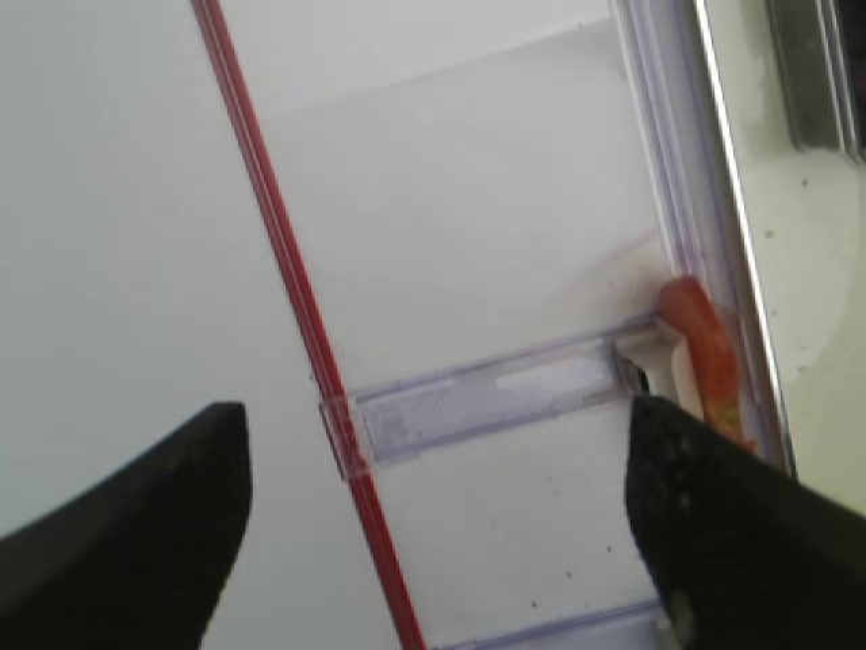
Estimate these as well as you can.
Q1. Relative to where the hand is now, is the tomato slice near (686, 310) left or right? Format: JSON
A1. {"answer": "right"}

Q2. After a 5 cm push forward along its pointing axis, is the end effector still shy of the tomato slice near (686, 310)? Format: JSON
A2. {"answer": true}

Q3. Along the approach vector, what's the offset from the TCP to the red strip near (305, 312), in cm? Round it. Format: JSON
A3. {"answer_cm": 17}

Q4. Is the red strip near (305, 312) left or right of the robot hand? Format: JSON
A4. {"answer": "left"}

